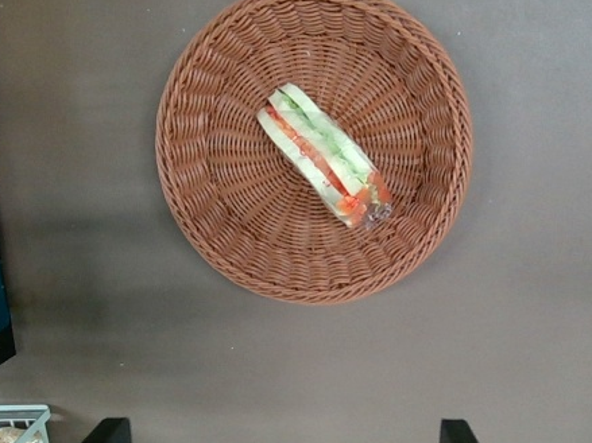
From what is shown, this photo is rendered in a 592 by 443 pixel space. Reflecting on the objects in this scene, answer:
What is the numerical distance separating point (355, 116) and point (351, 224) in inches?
4.22

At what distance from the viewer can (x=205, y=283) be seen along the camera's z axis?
1.922 feet

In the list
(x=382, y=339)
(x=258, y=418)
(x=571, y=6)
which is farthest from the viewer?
(x=258, y=418)

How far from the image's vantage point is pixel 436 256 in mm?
552

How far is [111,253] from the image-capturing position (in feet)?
1.935

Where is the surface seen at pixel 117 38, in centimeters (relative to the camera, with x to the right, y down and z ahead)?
(-17.4, -18.0, 54.0)

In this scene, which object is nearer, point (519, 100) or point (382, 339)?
point (519, 100)

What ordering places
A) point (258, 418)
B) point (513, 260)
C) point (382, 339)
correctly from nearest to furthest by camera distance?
point (513, 260) < point (382, 339) < point (258, 418)

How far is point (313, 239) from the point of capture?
551 mm

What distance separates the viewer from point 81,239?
1.935 ft

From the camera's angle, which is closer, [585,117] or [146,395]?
[585,117]

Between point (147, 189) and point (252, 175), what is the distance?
0.117m

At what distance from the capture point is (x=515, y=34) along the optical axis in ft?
1.634

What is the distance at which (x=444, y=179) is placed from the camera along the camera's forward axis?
48.9 cm

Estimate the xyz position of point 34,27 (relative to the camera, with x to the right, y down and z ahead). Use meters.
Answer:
(-0.257, -0.190, 0.546)

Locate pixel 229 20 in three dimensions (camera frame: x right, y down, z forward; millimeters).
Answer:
(-57, -175, 476)

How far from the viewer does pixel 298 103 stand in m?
0.486

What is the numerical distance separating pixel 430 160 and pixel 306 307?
209 millimetres

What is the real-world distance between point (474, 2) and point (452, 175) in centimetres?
16.7

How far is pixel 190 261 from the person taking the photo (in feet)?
1.911

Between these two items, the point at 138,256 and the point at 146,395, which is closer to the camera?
the point at 138,256

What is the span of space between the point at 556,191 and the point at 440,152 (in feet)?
0.450

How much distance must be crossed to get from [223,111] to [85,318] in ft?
0.952
